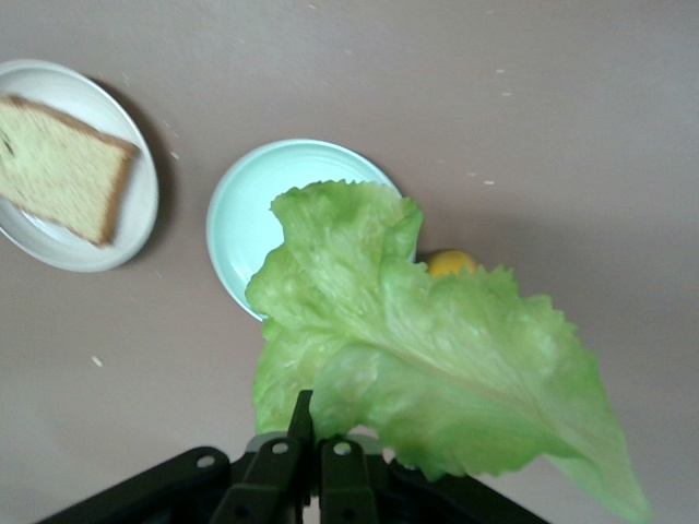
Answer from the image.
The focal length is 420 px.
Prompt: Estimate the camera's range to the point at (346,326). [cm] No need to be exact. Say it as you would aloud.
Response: thirteen centimetres

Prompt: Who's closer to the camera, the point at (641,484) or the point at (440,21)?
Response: the point at (440,21)

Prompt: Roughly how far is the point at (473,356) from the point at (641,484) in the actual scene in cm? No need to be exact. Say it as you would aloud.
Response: fifty-three centimetres

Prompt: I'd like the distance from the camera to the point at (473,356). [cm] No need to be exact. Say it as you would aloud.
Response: twelve centimetres

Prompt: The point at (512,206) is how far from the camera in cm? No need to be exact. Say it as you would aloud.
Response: forty centimetres

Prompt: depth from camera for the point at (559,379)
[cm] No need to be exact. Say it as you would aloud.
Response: twelve centimetres

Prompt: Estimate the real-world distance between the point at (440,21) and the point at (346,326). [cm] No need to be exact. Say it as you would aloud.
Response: thirty-two centimetres

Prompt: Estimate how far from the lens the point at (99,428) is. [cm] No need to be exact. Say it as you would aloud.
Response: fifty-six centimetres

